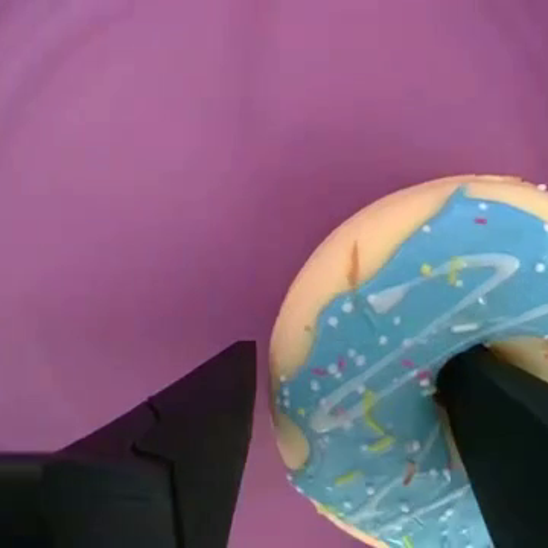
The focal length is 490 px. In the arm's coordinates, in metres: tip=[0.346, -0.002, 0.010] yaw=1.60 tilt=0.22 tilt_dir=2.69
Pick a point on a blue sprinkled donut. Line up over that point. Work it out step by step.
Blue sprinkled donut: at (489, 279)
Where the gripper would land: (353, 365)
Offset right in the image: about 0.018 m
Offset up in the image: about 0.023 m
Image right, in the arm's axes = (cos(yaw), sin(yaw)) = (cos(1.60), sin(1.60)) = (-0.029, 1.000)
Image up, in the arm's axes = (-sin(yaw), cos(yaw)) = (-1.000, -0.029)
Move = offset right * image right + offset up * image up = 0.018 * (-0.029, 1.000) + 0.023 * (-1.000, -0.029) = (-0.024, 0.017) m
Target = tip + move = (0.346, -0.002) + (-0.024, 0.017) = (0.322, 0.015) m
Length of the move = sqrt((-0.024)^2 + 0.017^2) = 0.029 m
Lined up to begin with (within 0.02 m)? 0.029 >= 0.02, so no
